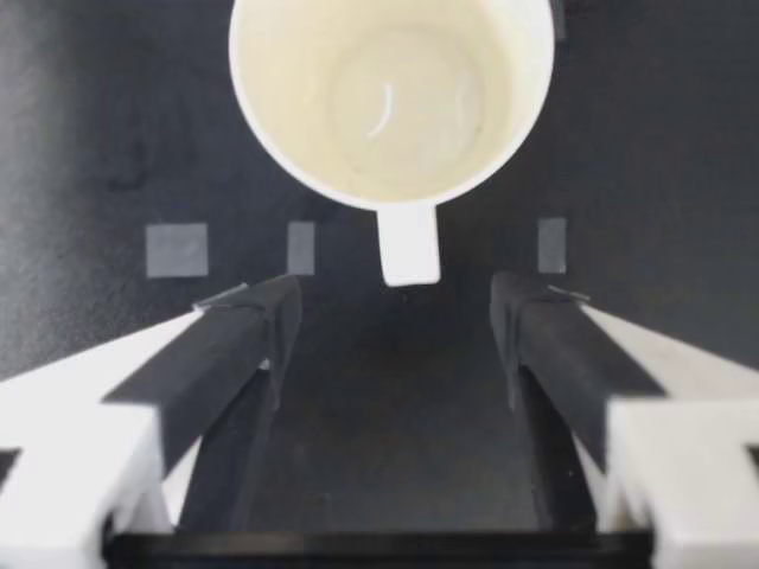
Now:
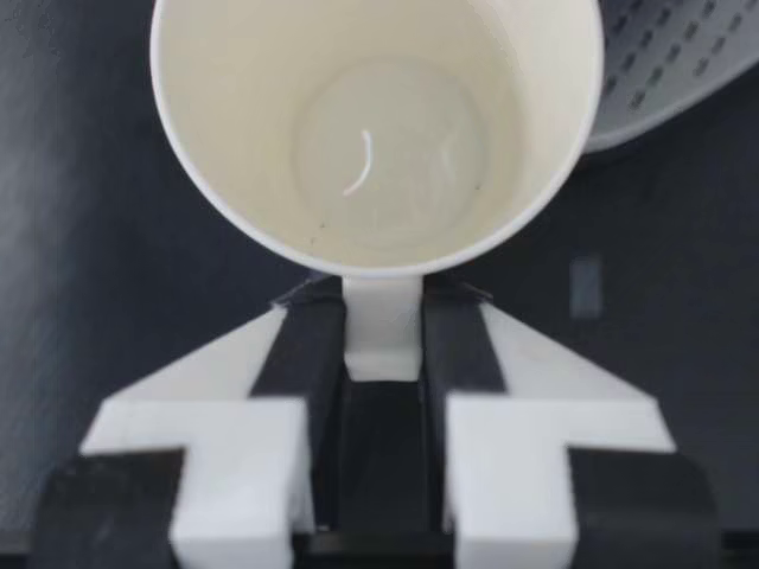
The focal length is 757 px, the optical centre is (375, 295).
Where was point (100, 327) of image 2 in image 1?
[79, 84]
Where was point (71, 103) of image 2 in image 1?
out of view
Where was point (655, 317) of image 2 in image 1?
[613, 50]
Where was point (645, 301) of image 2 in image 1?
[604, 35]
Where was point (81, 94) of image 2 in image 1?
out of view
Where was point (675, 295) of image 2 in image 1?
[633, 28]
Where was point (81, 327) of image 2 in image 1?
[61, 85]
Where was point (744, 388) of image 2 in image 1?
[700, 118]
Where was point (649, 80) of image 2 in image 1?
out of view
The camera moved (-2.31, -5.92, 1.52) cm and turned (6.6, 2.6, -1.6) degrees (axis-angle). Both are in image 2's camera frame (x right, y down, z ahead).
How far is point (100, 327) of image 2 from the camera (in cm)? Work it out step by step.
Same point in image 1: (79, 84)
Lens distortion: small
With the camera's turn undone = (79, 84) rotated by (-6.6, -2.6, 1.6) degrees = (52, 164)
Parallax in y = 164 - 327 = -163 px
Pixels from centre = 164 - 295 = -131 px
Depth = (focal length * move down - pixels from centre * move ahead) / parallax = (757 * (-5.92) - (-131) * 1.52) / (-163) = (-4481.44 - (-199.12)) / (-163) = -4282.32 / (-163) = 26.3 cm
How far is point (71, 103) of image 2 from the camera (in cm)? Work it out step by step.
Same point in image 1: out of view, so can't triangulate
Depth ~ 26.6 cm
